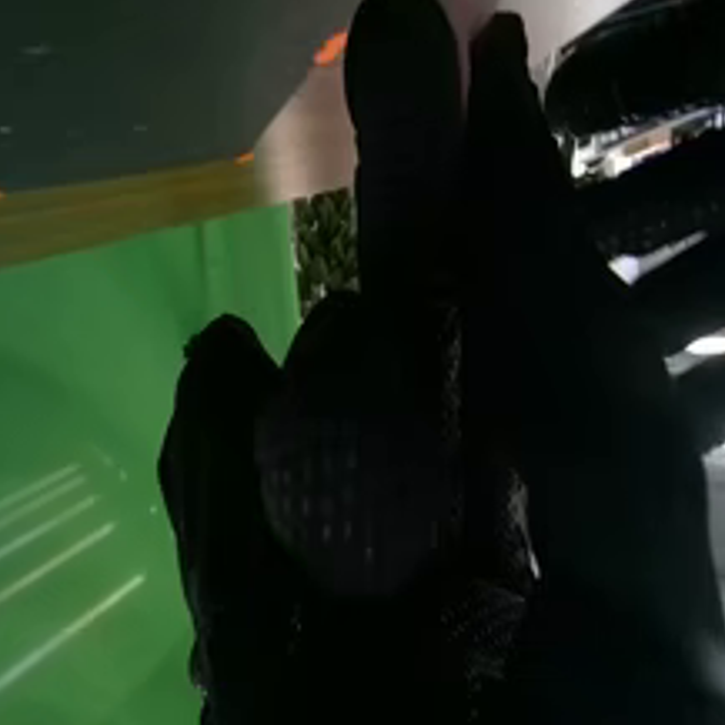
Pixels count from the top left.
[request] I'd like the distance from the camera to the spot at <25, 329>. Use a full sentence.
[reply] In camera coordinates, the spot at <25, 329> has a depth of 93.9 cm.
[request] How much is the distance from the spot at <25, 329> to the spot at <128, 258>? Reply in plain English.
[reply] Straight-line distance, the spot at <25, 329> to the spot at <128, 258>: 25.7 cm.
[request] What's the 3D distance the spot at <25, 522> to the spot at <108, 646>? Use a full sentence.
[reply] As the crow flies, the spot at <25, 522> to the spot at <108, 646> is 28.0 cm.
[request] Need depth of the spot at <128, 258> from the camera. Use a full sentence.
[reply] The estimated depth of the spot at <128, 258> from the camera is 109.7 cm.
